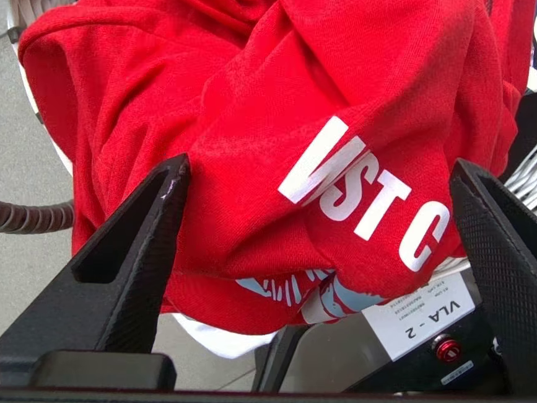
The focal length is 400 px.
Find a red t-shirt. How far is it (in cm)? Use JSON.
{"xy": [272, 111], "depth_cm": 12.4}
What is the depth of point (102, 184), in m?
0.160
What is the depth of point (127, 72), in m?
0.157
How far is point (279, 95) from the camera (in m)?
0.126
